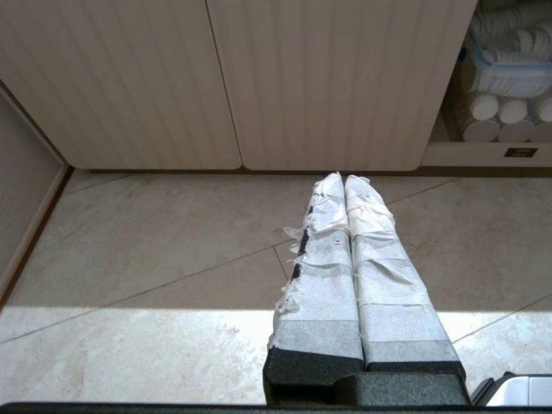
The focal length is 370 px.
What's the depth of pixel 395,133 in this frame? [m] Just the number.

0.801

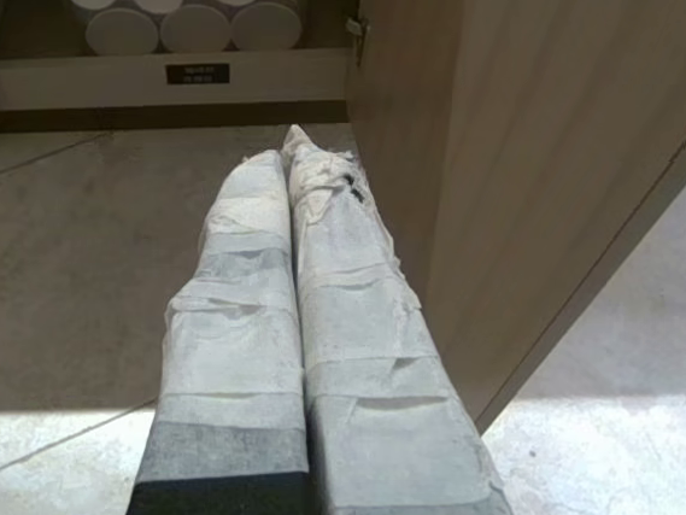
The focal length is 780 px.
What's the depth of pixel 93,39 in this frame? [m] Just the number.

0.842

